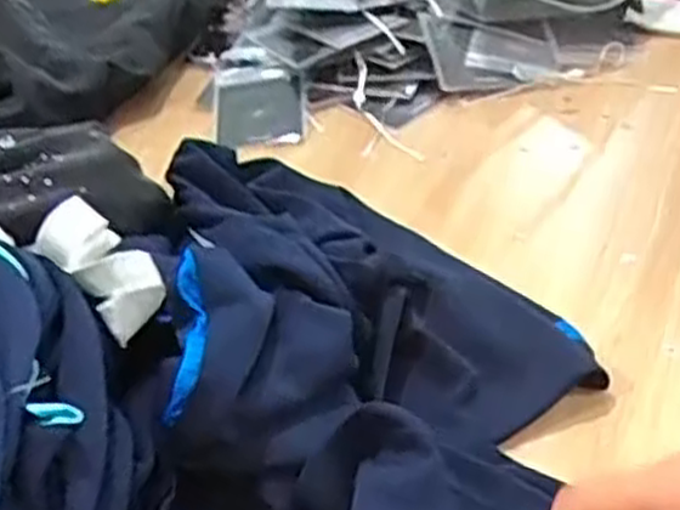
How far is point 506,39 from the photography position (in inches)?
34.39

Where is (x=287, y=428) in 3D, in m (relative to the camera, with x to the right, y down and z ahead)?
(-0.027, 0.090, 0.472)

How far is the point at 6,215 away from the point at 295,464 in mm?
227

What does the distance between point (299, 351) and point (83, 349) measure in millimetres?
114

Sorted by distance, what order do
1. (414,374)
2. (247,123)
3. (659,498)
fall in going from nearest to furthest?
(659,498)
(414,374)
(247,123)

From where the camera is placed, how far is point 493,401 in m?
0.536

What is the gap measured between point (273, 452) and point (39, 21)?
0.689 m

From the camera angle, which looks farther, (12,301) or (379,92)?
(379,92)

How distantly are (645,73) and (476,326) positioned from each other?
1.254 feet

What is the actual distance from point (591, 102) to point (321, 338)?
1.376 feet

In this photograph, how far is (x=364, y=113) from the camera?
83.4 cm

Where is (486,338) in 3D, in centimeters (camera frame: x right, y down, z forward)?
(9.2, 5.3, 56.6)

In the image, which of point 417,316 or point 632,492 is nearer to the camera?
point 632,492

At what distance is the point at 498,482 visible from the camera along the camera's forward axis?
18.67 inches

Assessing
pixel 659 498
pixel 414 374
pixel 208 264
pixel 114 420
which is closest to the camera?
pixel 659 498

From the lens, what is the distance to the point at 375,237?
642 mm

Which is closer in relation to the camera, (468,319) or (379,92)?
(468,319)

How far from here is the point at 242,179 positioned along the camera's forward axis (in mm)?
660

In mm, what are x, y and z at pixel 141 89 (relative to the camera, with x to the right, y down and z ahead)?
(-188, -157, 865)

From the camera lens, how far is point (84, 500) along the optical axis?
1.273 ft

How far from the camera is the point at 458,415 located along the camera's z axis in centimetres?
53.6

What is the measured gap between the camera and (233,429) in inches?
17.66

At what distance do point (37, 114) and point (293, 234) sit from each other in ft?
1.117
